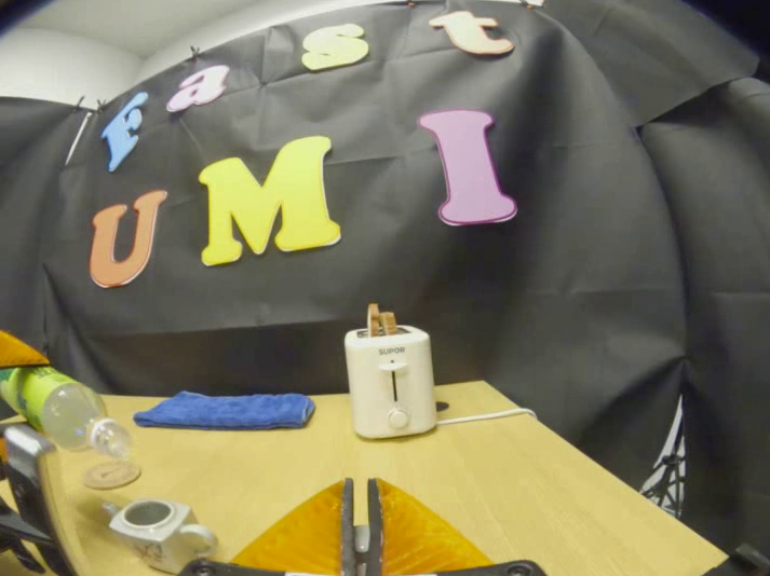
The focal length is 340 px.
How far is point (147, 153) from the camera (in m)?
0.783
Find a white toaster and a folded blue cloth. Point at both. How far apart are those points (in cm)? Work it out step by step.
White toaster: pixel (389, 381), depth ≈ 47.2 cm
Folded blue cloth: pixel (228, 409), depth ≈ 60.7 cm
Offset in the image plane ≈ 31.1 cm
Depth offset = 60.7 − 47.2 = 13.5 cm
Distance = √(offset in the image plane² + depth offset²) = √(31.1² + 13.5²) = 33.9 cm
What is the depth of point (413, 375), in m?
0.473
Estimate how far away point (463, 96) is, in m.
0.600
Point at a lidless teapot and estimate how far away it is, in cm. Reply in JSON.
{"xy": [160, 530], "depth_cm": 16.9}
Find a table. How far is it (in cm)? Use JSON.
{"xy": [536, 516], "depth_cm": 23.2}
